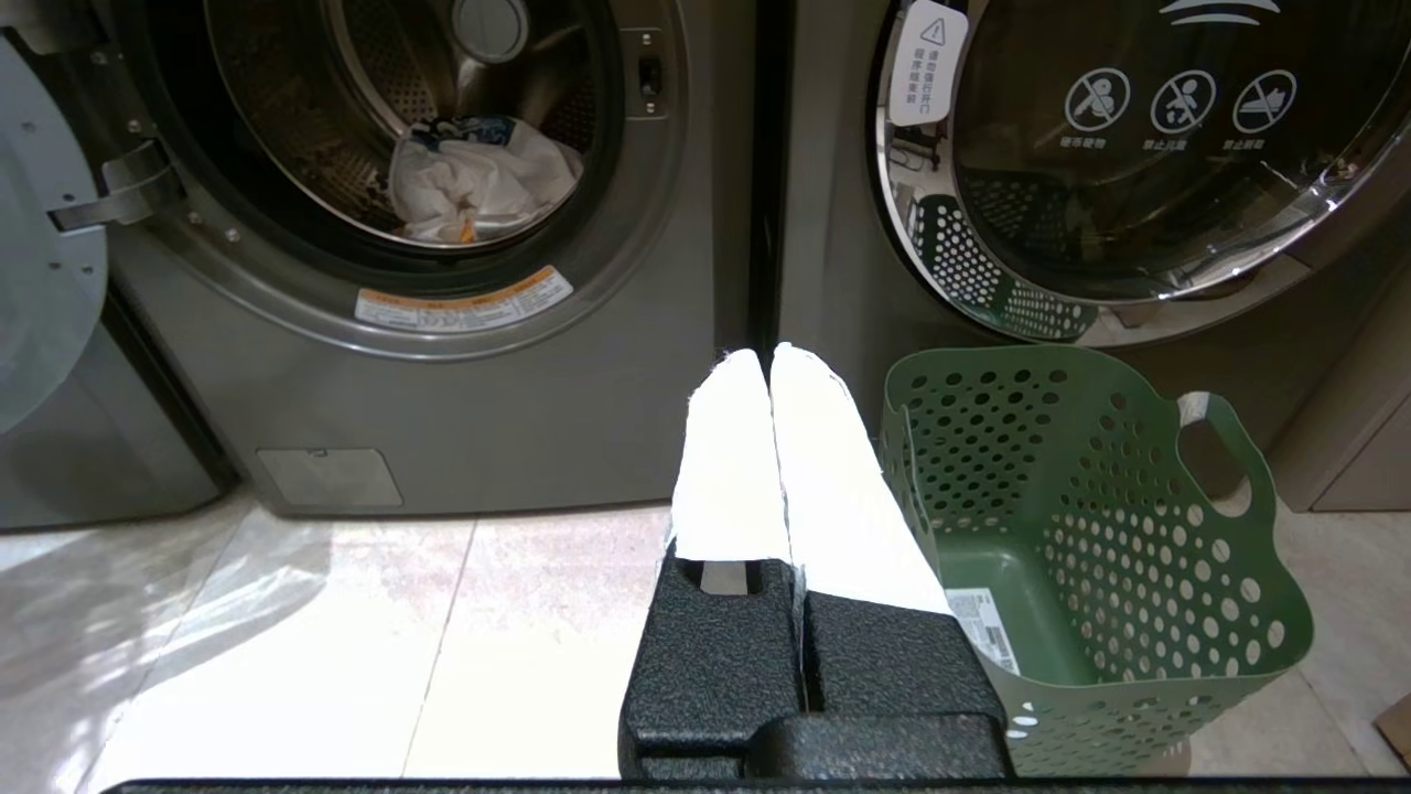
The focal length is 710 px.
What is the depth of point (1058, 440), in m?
0.810
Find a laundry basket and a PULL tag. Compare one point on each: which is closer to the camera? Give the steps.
Laundry basket: pixel (1129, 602), depth ≈ 73.0 cm
PULL tag: pixel (928, 51), depth ≈ 57.8 cm
Comparison: 57.8 < 73.0
Answer: PULL tag
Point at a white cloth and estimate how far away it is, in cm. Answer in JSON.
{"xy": [482, 174], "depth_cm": 86.6}
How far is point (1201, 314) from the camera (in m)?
0.734
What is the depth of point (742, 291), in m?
0.800
